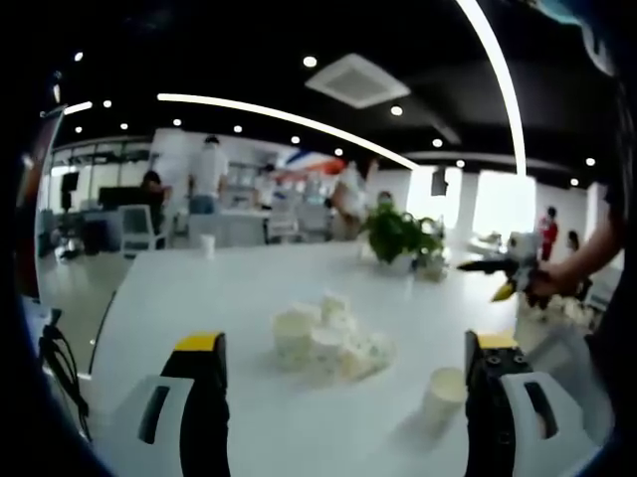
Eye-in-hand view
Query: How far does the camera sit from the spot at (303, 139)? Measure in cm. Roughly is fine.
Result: About 524 centimetres
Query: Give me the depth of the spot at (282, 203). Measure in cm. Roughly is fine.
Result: About 282 centimetres
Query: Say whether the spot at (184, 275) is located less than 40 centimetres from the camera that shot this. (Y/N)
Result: N
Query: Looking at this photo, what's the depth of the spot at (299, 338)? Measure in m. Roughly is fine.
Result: About 0.29 metres
